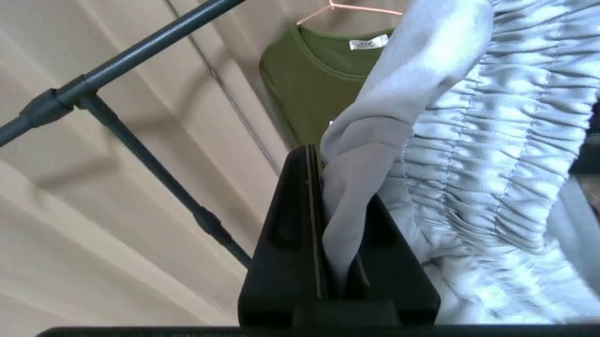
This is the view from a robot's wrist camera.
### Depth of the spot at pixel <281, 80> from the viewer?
Approximately 71.2 cm.

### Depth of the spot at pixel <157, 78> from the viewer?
Approximately 58.7 cm.

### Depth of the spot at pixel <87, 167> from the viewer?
Approximately 63.1 cm.

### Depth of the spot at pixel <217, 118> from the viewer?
Approximately 68.4 cm.

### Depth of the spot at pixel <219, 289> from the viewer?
Approximately 103.6 cm.

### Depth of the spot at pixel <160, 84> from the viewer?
Approximately 59.5 cm.

